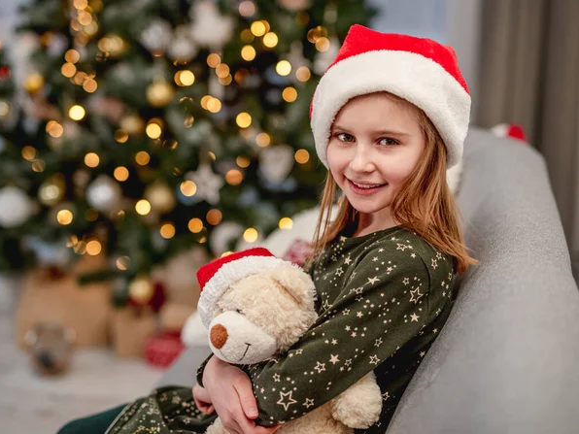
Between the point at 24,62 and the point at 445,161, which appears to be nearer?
the point at 445,161

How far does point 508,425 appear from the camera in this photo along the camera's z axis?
1.98 feet

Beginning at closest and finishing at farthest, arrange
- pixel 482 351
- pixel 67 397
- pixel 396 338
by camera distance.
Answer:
pixel 482 351
pixel 396 338
pixel 67 397

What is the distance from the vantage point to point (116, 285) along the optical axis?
2.76 m

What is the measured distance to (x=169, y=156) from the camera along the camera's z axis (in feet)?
8.47

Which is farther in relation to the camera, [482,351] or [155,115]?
[155,115]

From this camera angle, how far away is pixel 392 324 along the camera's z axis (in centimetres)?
89

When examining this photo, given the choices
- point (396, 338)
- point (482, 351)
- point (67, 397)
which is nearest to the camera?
point (482, 351)

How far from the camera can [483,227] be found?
1166 millimetres

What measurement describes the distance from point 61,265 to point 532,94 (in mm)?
2294

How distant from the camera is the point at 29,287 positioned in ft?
9.46

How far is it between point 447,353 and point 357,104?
1.48 feet

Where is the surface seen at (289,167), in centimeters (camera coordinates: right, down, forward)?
(0, -21, 256)

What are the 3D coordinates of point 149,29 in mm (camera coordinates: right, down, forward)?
(-580, -775, 2495)

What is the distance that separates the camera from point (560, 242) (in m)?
0.99

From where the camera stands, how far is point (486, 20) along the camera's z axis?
8.24 feet

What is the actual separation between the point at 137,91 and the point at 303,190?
0.82 metres

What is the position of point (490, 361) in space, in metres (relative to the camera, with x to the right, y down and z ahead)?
(0.21, 0.16, 0.65)

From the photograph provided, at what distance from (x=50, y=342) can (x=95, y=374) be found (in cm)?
23

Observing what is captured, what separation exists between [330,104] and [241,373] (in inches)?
18.8

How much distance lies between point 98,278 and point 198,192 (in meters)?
0.65

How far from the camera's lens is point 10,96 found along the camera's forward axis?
2.72 meters
